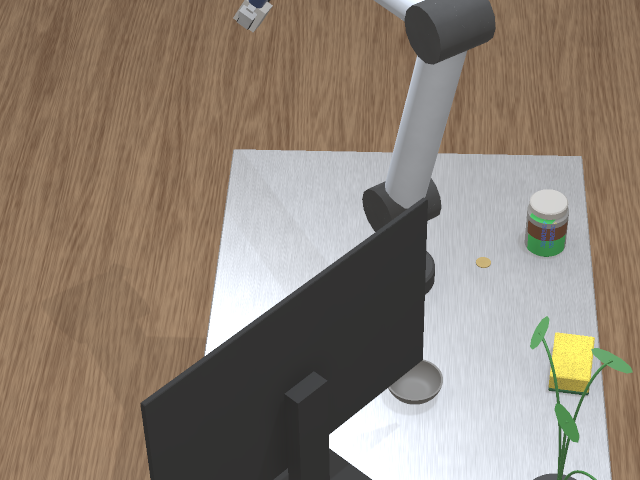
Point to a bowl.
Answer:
[418, 384]

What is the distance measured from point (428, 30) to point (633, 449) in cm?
131.4

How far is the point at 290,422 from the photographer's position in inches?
88.31

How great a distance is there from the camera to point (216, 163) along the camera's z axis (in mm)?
3960

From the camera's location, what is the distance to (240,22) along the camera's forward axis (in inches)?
111.43

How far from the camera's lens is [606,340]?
3.519 meters

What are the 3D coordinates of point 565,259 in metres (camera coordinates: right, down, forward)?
(0.404, 0.032, 2.798)

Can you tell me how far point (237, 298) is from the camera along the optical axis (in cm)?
274.5

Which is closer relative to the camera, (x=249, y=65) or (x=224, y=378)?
(x=224, y=378)

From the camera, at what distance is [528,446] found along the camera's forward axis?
2505 mm

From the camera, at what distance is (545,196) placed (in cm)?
276.6

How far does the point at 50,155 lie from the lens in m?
3.993

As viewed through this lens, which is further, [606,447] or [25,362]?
[25,362]

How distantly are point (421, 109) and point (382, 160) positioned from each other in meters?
0.571

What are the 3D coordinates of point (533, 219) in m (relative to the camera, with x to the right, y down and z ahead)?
(0.346, -0.033, 2.755)

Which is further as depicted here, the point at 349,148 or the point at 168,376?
the point at 349,148

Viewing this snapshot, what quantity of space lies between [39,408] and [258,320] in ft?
4.670

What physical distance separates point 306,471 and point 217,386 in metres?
0.276
